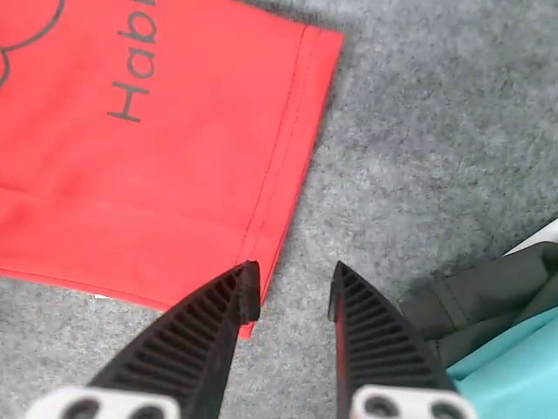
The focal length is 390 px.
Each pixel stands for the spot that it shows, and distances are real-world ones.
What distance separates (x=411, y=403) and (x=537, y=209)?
0.173 metres

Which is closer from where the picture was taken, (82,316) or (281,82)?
(281,82)

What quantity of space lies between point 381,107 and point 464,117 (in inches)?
1.58

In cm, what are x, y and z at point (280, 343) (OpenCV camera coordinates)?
(-0.4, 7.9, 23.2)

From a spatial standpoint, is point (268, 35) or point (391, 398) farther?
point (268, 35)

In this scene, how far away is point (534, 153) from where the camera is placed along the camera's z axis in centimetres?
19.5

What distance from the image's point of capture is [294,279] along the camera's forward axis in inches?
8.58

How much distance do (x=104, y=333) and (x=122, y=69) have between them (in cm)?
14.7

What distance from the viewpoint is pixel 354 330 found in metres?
0.099

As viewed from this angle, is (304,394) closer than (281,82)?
No

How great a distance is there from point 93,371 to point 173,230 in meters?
0.114

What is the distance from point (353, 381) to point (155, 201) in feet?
0.462

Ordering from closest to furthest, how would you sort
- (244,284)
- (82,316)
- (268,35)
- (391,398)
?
(391,398) < (244,284) < (268,35) < (82,316)

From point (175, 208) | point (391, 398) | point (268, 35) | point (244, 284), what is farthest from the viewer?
point (175, 208)

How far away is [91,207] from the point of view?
0.632 ft

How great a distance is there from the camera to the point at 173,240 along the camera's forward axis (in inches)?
7.77

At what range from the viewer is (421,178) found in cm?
19.9

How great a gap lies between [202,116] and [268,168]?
0.038 m

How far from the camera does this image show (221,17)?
16.8 centimetres

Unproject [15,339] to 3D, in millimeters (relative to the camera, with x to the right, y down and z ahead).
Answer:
(-160, 76, 230)

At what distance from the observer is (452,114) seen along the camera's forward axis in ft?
0.618

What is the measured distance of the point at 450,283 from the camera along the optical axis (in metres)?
0.198

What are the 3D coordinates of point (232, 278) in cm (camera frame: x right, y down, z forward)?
(-1.7, 2.1, 12.3)
